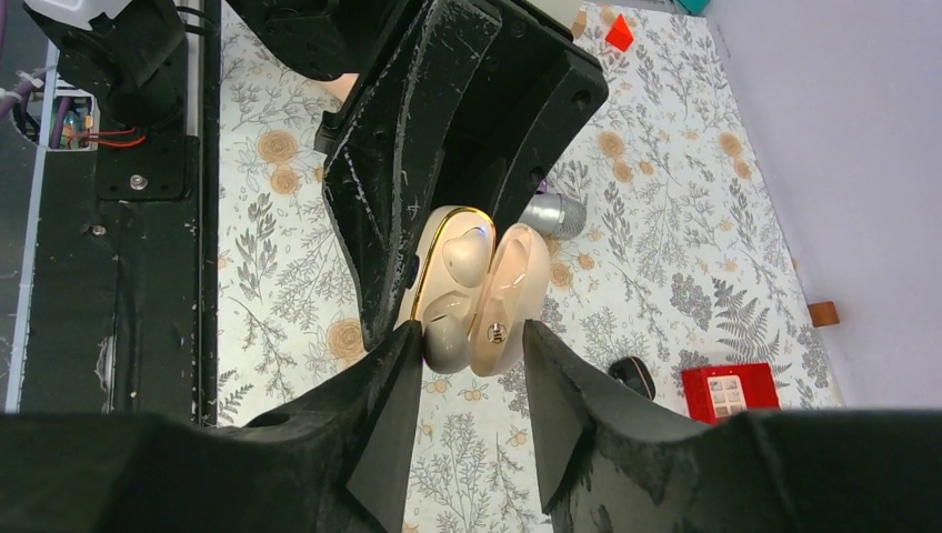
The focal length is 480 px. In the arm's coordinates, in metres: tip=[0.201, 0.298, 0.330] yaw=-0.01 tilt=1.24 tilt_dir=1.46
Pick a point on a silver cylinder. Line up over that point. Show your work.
Silver cylinder: at (552, 212)
Where the gripper would land: (379, 409)
Gap right in the image ≈ 0.166 m
Gap up in the image ≈ 0.205 m
Image right, in the arm's axes = (cos(yaw), sin(yaw)) = (cos(-0.01), sin(-0.01)) = (1.000, -0.010)
Image up, in the arm's axes = (-sin(yaw), cos(yaw)) = (0.010, 1.000)
Move = gap right * image right + gap up * image up = 0.166 * (1.000, -0.010) + 0.205 * (0.010, 1.000) = (0.168, 0.203) m
Target = tip + move = (0.201, 0.298) + (0.168, 0.203) = (0.369, 0.501) m
Distance to move = sqrt(0.168^2 + 0.203^2) = 0.264 m
Lined up already (within 0.02 m)? 0.264 >= 0.02, so no
